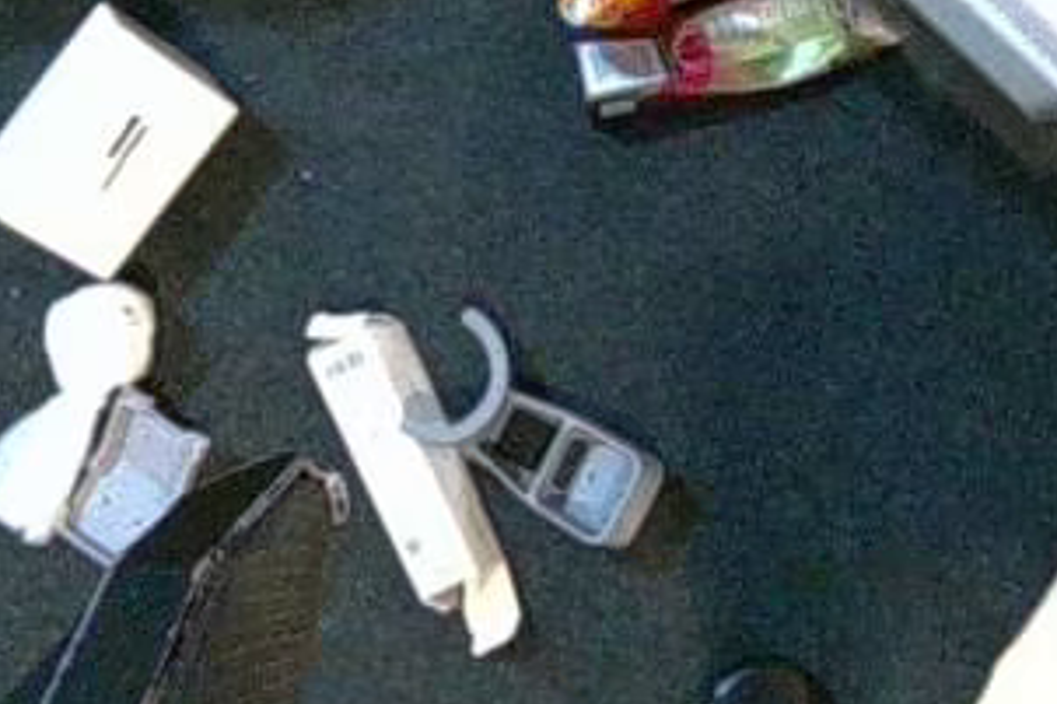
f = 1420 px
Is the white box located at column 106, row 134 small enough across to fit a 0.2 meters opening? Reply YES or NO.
YES.

